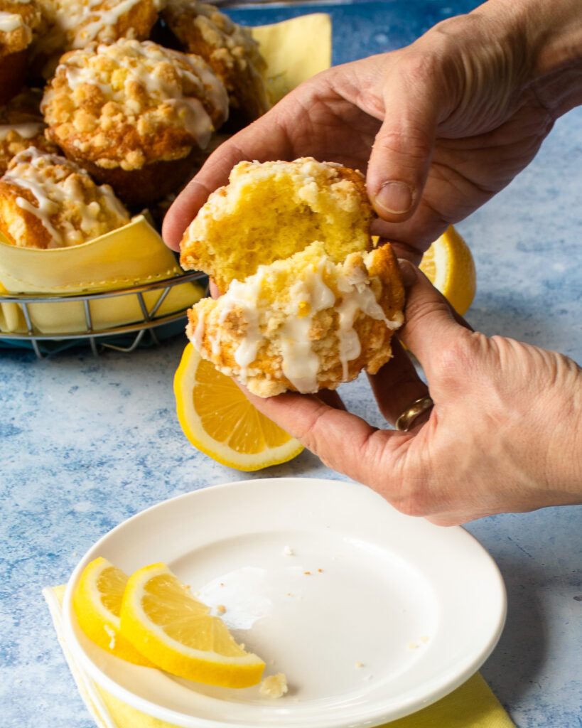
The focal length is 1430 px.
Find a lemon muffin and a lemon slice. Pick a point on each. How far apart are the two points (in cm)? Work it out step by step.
Lemon muffin: at (292, 277), depth ~ 49.1 cm
Lemon slice: at (182, 632), depth ~ 47.8 cm
Difference across the image ~ 12.5 cm
Depth difference = 49.1 - 47.8 = 1.3 cm
Distance = sqrt(difference across the image**2 + depth difference**2) = sqrt(12.5**2 + 1.3**2) = 12.6 cm
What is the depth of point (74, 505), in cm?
57.7
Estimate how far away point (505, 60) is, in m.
0.581
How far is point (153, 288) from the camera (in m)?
0.626
